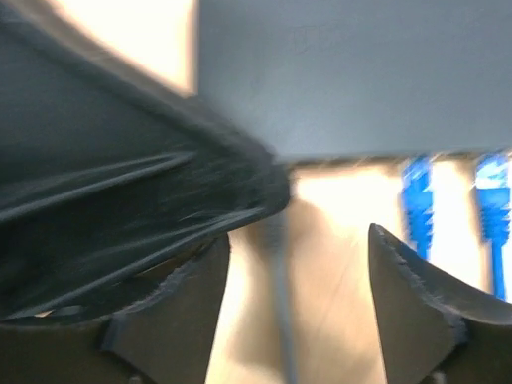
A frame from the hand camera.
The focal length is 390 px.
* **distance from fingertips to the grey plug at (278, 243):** 0.9 inches
